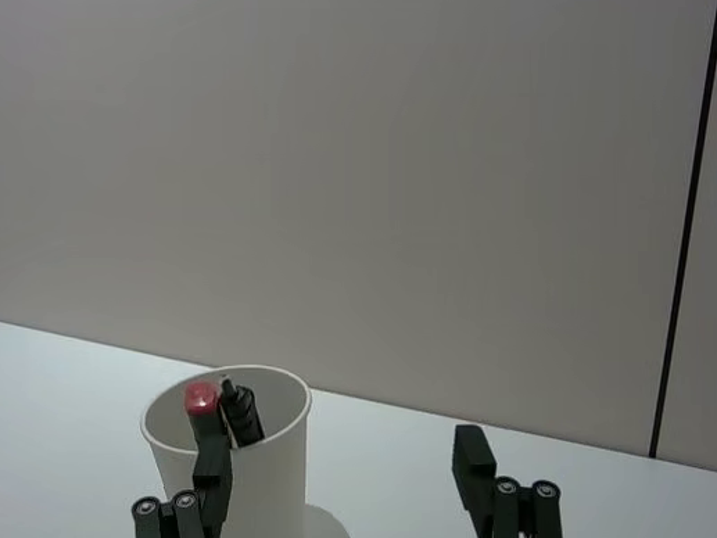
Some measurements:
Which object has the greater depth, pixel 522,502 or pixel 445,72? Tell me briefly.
Pixel 445,72.
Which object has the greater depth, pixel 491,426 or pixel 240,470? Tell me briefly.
Pixel 491,426.
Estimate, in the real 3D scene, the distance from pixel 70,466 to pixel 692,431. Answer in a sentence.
The distance is about 46.8 cm.
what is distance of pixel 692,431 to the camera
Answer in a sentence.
That's 39.2 cm.
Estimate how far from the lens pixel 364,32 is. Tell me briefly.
Maybe 40.3 cm.
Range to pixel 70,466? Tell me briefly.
Roughly 41.6 cm.
